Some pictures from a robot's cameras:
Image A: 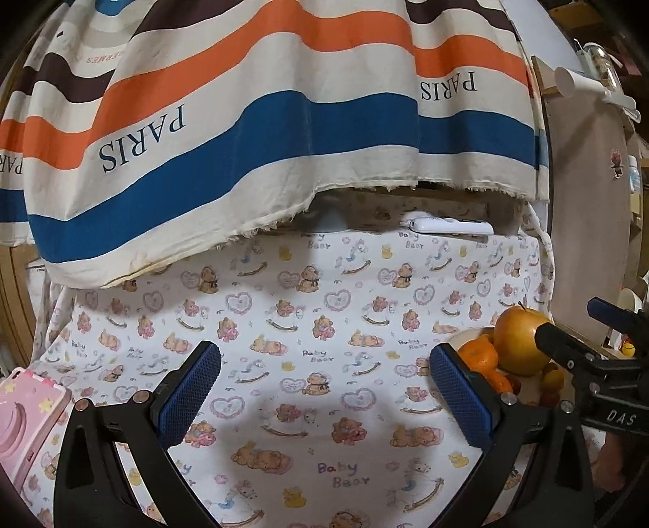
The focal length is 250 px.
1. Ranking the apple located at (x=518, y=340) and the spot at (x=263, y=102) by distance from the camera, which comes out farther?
Farther: the apple located at (x=518, y=340)
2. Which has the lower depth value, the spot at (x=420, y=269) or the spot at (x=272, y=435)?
The spot at (x=272, y=435) is nearer the lens.
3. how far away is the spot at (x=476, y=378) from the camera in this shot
Roughly 75 mm from the viewpoint.
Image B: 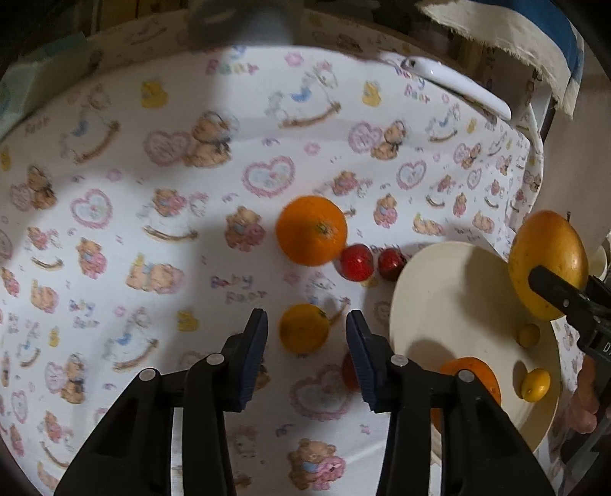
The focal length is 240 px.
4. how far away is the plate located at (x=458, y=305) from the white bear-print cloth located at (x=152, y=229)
Approximately 239 mm.
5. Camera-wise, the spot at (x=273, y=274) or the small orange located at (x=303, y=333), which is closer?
That would be the small orange located at (x=303, y=333).
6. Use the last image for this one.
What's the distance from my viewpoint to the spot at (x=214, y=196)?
148 mm or so.
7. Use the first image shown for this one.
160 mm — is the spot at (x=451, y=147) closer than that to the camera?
No
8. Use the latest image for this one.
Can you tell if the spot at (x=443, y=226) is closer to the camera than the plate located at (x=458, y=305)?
No
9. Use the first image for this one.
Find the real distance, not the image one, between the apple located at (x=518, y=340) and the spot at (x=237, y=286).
Straight line: 344 mm.
